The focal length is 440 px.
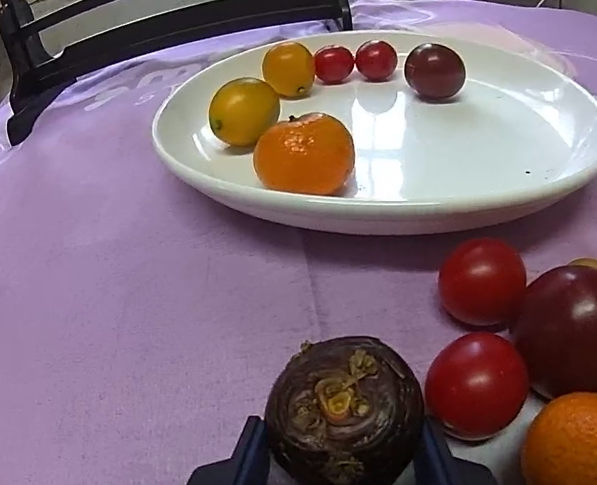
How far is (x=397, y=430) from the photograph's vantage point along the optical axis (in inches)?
3.79

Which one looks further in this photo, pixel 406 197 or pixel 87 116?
pixel 87 116

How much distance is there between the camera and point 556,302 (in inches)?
4.11

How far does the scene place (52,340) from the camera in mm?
162

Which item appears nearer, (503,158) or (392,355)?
(392,355)

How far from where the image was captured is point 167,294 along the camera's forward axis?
0.564 feet

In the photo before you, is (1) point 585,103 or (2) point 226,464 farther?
(1) point 585,103

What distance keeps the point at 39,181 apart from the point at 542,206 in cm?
30.5

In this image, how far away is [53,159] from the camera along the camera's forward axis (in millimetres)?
294

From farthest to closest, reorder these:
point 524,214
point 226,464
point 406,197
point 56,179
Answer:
point 56,179 → point 406,197 → point 524,214 → point 226,464

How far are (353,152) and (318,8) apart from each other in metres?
0.289

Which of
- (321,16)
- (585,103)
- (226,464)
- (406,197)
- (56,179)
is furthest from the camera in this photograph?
(321,16)

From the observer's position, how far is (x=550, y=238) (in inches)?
6.72

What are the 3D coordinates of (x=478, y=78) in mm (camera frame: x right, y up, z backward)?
(128, 128, -290)

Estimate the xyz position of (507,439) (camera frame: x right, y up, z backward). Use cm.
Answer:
(6.2, -5.7, -10.8)

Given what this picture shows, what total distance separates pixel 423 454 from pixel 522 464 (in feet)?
0.083

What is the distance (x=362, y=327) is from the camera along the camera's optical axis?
14.6 centimetres

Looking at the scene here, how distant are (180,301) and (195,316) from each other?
11 millimetres

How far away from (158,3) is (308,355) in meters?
1.075

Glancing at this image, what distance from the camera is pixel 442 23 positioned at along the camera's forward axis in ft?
1.344

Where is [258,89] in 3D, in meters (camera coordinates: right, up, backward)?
(-0.023, 0.084, -0.227)

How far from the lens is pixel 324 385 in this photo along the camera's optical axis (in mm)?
106

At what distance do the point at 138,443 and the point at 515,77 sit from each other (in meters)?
0.314
